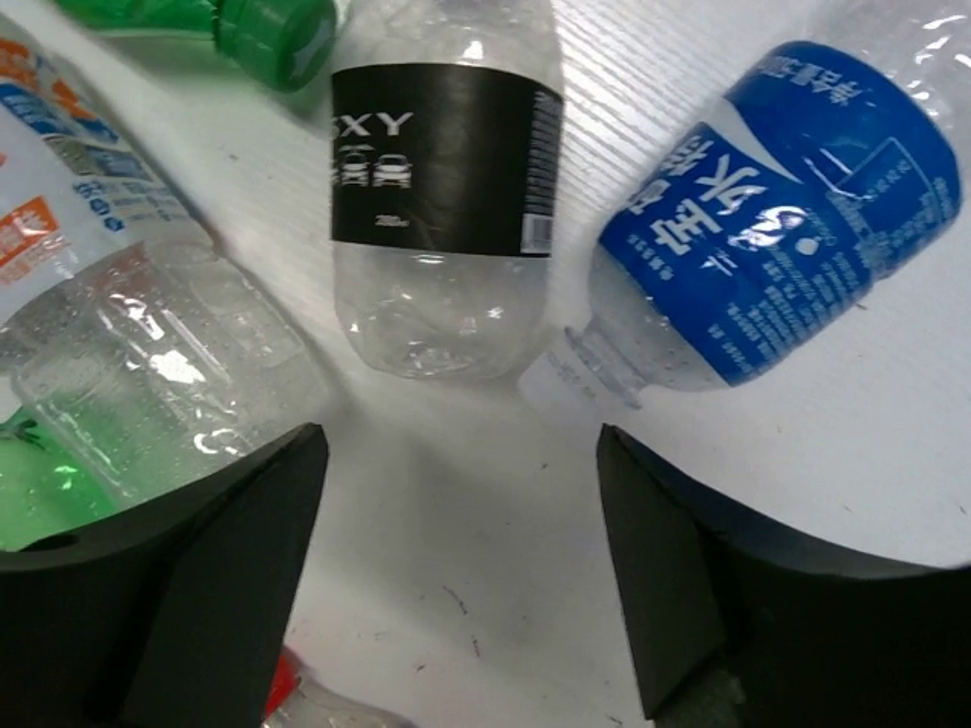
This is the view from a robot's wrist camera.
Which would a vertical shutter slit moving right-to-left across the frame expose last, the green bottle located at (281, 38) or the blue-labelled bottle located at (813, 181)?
The green bottle.
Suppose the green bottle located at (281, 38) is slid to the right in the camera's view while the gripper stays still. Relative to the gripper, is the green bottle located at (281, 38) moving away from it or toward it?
Toward it.
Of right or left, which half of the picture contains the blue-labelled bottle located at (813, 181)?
Right.
